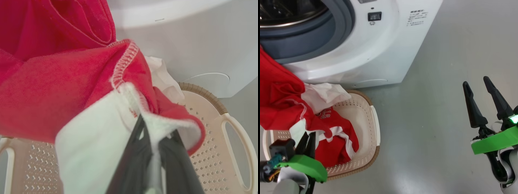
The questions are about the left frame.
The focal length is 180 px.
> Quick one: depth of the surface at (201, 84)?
approximately 35.8 centimetres
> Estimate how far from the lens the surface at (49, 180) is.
approximately 29.5 centimetres
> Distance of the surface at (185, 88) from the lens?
approximately 31.1 centimetres
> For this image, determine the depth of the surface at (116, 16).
approximately 22.6 centimetres
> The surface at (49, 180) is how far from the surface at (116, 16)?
approximately 25.9 centimetres
